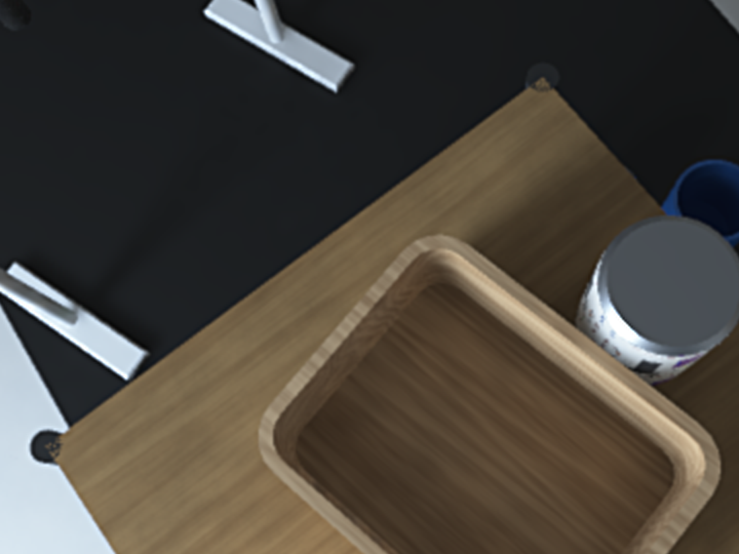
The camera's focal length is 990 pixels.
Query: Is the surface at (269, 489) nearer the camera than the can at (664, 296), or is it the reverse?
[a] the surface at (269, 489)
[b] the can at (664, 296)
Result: b
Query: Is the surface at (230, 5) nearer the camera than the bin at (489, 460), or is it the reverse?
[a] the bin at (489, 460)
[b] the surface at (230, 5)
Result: a
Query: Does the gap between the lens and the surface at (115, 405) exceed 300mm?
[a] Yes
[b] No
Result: a
